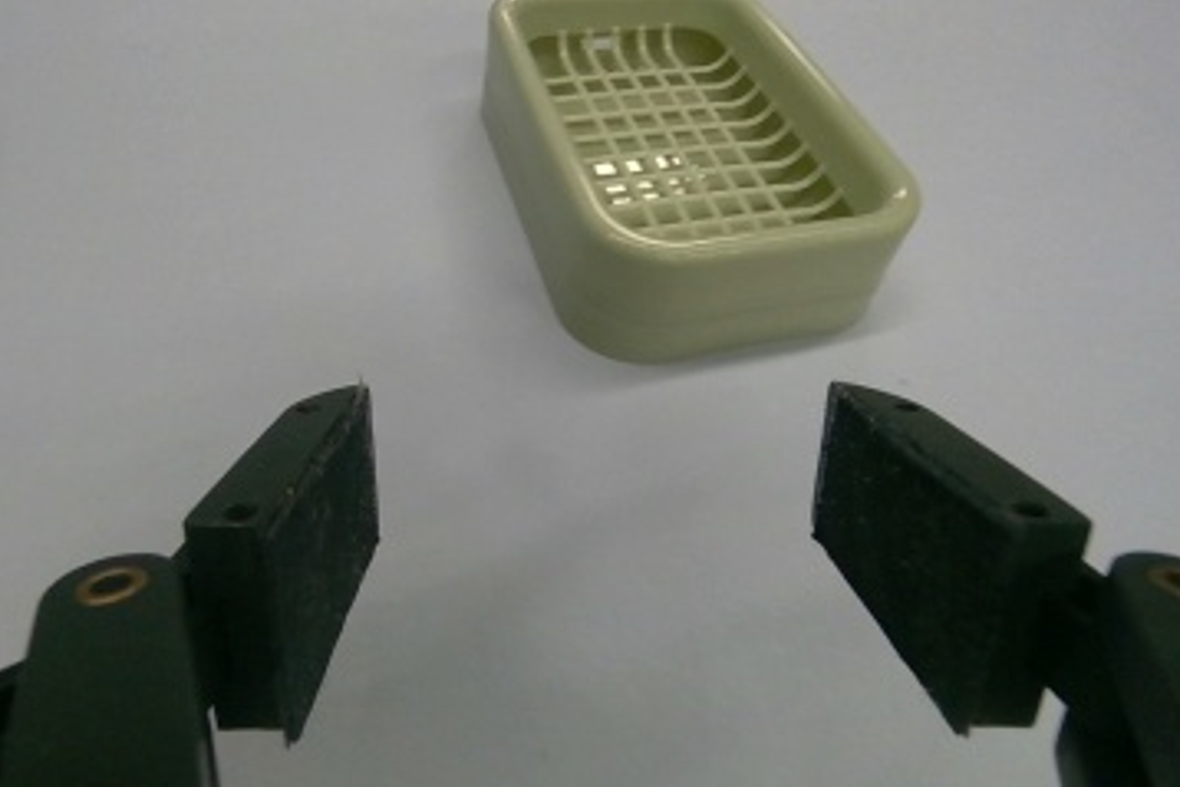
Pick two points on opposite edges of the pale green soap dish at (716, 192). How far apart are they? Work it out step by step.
Real size ≈ 10.0 cm
Edge pixels: (509, 179), (911, 179)
Size in the image = 911 − 509 = 402 px
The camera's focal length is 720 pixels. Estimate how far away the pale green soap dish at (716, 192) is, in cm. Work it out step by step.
Depth = focal length × real size ÷ size in the image = 720 × 10.0 ÷ 402 = 17.9 cm
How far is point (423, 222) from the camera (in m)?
0.20
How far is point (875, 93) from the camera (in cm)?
25.0
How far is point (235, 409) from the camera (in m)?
0.16
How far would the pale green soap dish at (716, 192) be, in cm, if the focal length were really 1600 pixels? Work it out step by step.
Depth = focal length × real size ÷ size in the image = 1600 × 10.0 ÷ 402 = 39.8 cm
